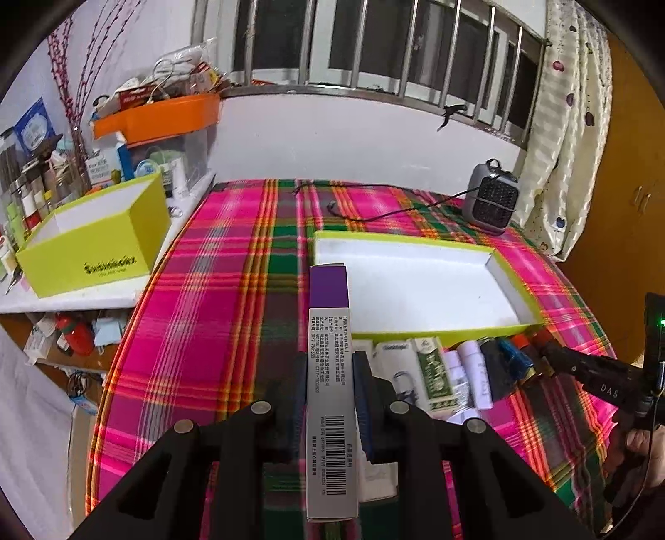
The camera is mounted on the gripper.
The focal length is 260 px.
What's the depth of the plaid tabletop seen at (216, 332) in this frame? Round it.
0.23 m
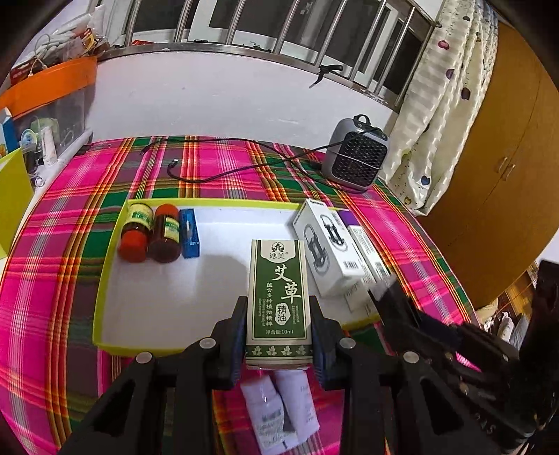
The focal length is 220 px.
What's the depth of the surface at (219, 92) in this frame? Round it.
0.46 m
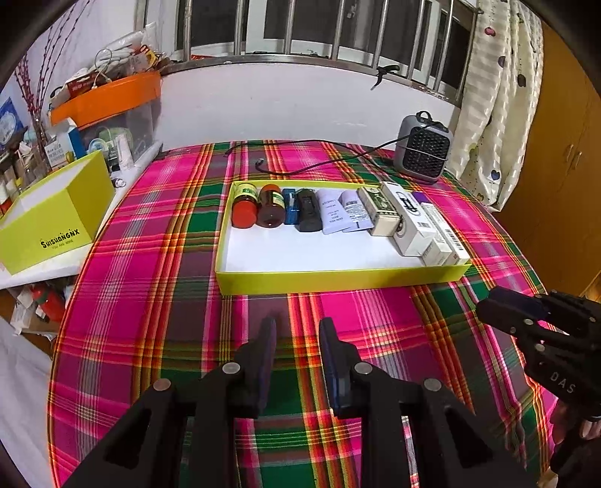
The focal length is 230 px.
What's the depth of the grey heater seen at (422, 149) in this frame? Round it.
0.37 m
